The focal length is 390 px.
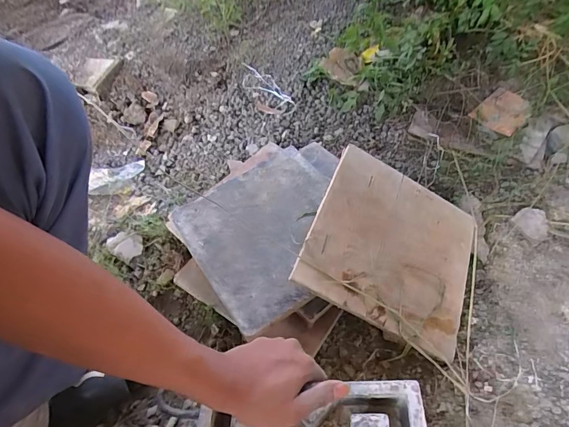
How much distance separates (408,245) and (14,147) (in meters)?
0.471

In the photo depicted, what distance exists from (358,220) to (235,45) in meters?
0.616

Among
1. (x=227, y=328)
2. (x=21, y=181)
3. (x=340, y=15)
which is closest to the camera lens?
(x=21, y=181)

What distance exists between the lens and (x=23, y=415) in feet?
1.488

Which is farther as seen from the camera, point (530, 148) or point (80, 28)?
point (80, 28)

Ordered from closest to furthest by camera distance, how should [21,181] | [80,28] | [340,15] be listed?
[21,181] → [340,15] → [80,28]

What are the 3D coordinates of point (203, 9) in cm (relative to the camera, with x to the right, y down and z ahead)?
(-19.9, -50.4, 97.1)

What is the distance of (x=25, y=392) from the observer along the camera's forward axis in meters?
0.444

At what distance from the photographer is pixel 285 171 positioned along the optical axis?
67.1 centimetres

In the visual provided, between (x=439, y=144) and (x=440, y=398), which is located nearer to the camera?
(x=440, y=398)

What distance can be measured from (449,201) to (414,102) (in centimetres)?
24.1

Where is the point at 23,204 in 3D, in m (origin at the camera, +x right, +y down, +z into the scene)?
(-0.201, -0.007, 0.309)

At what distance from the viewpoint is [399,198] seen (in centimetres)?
59.5

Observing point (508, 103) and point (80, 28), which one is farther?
point (80, 28)

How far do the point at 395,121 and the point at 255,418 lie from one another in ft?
2.037

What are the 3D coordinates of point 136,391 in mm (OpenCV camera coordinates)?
(-205, 247, 550)

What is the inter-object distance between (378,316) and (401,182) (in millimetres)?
214

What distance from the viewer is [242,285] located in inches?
21.71

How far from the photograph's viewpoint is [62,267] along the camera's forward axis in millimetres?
282

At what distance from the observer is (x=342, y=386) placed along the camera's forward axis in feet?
1.298

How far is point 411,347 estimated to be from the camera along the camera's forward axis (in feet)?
1.753

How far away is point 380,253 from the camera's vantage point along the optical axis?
1.780 feet

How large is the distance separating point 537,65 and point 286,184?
21.63 inches
